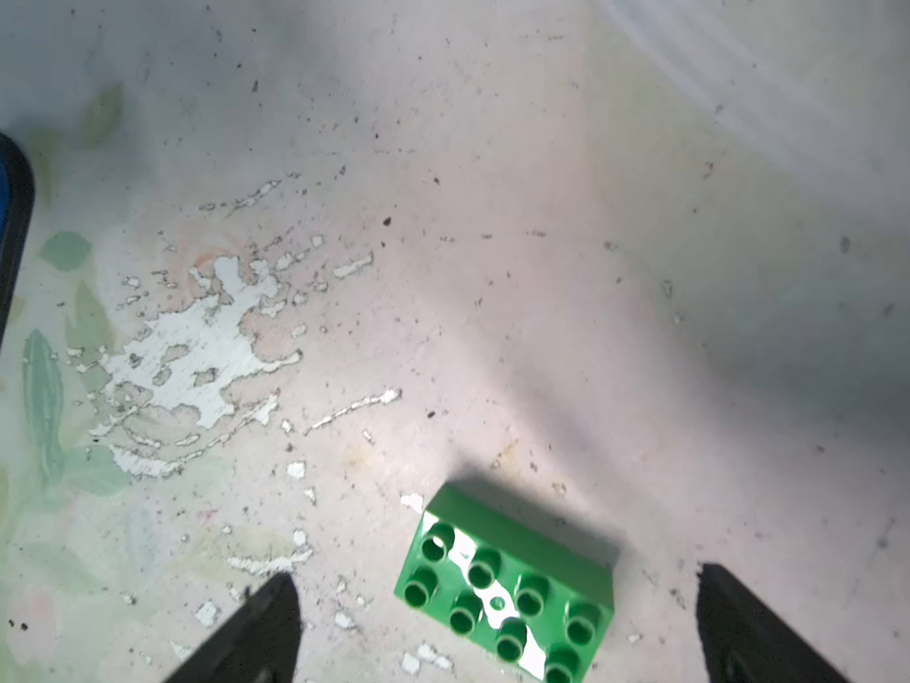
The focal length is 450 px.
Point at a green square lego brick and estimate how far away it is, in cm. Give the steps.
Position in the image: (535, 613)
Edges: (413, 541), (601, 640)
Span in the image = √((601 - 413)² + (640 - 541)²) = 212 px
Physical span ≈ 6.2 cm
Distance = focal length × physical span / span in the image = 450 × 6.2 / 212 = 13.2 cm
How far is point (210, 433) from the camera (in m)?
0.184
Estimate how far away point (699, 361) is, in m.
0.143
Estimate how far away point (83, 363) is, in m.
0.195
